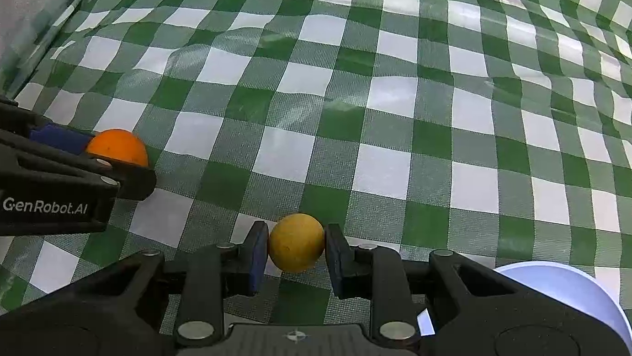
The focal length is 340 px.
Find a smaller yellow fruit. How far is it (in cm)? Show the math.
Pixel: (296, 242)
Edges: (296, 213), (296, 273)
Size in pixels = 273 − 213 = 60 px
Physical size ≈ 2.5 cm
Distance from the camera = focal length × physical size ÷ size in pixels = 340 × 2.5 ÷ 60 = 14.2 cm
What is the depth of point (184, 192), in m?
0.20
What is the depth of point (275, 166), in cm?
20.6
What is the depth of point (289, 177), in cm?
20.2
